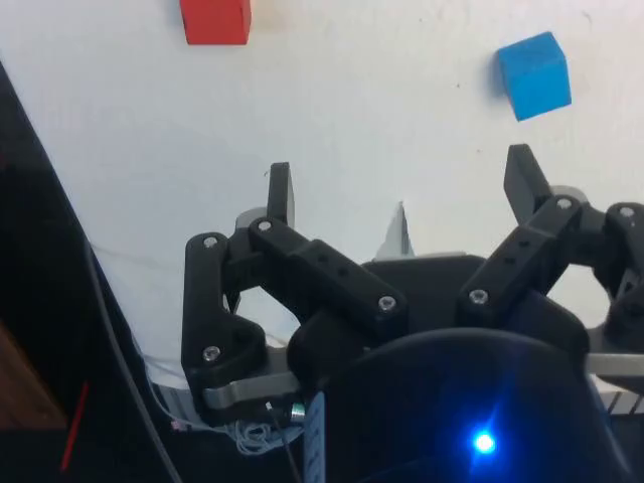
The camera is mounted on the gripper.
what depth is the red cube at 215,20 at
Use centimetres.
49.3 centimetres
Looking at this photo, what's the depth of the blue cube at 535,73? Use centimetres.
52.9 centimetres
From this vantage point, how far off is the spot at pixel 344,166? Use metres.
0.660 metres
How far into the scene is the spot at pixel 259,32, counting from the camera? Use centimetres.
55.3 centimetres
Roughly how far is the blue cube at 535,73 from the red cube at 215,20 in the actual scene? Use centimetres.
27.2 centimetres
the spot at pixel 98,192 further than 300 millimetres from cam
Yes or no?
yes
